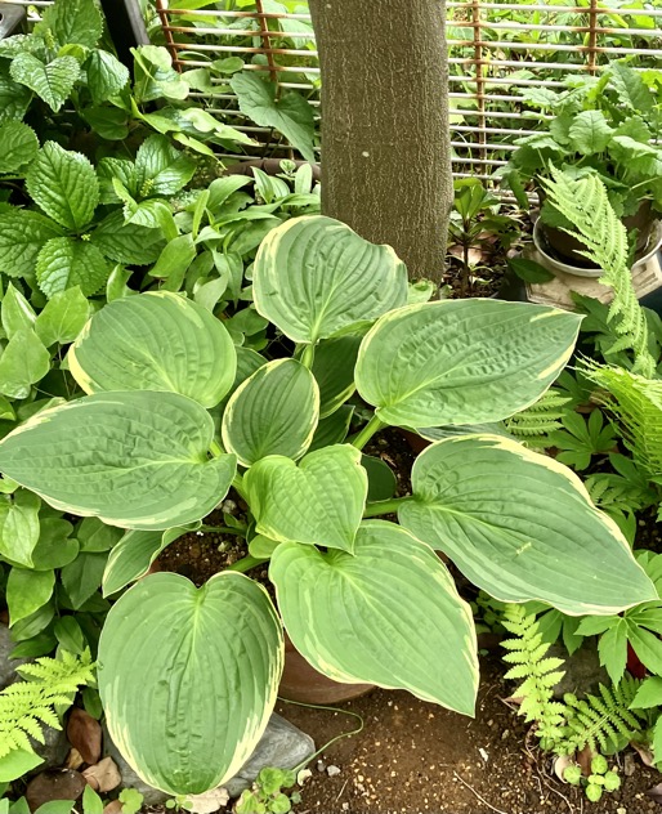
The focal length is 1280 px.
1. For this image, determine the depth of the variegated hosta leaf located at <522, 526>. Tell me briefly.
1.18 m from the camera.
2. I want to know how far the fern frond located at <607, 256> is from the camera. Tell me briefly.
About 1.33 m.
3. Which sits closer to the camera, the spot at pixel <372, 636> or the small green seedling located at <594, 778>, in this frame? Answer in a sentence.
The spot at pixel <372, 636> is nearer the lens.
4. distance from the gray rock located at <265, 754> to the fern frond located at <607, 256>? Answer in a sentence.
The distance is about 0.63 m.
